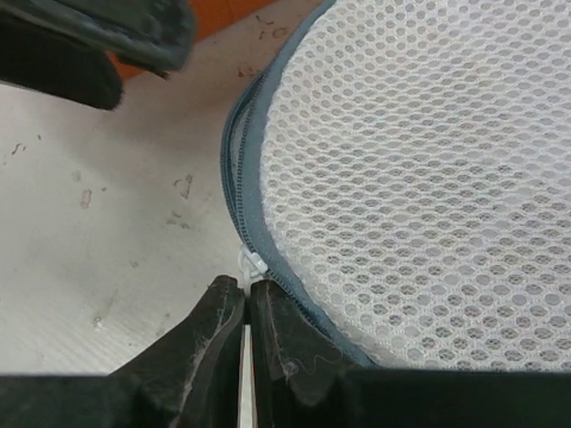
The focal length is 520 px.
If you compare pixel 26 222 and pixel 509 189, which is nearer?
pixel 509 189

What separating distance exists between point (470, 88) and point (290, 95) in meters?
0.058

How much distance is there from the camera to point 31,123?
0.319m

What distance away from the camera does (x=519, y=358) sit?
130 millimetres

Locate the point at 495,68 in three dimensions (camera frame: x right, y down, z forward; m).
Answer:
(0.066, -0.046, 0.168)

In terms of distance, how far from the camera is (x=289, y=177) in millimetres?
148

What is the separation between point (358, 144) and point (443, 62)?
1.61 inches

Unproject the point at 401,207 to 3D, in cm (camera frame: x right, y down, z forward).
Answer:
(3.3, -0.2, 14.9)

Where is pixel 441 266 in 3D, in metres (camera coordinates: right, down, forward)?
(0.042, 0.014, 0.140)

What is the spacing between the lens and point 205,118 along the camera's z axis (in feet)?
1.003

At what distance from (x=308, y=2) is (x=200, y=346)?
279mm

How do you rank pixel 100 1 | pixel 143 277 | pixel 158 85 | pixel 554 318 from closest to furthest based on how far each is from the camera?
1. pixel 100 1
2. pixel 554 318
3. pixel 143 277
4. pixel 158 85

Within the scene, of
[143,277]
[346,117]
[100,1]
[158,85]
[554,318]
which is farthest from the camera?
[158,85]

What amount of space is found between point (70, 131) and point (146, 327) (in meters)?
0.134

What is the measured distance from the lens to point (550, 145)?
158mm

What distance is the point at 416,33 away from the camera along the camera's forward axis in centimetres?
17.1

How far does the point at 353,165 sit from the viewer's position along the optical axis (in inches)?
6.13

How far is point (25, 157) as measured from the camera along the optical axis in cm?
31.2

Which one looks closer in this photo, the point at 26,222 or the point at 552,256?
the point at 552,256

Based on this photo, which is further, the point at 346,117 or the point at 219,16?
the point at 219,16

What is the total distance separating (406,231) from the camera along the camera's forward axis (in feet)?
0.479

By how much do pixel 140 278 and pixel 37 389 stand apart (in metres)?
0.256
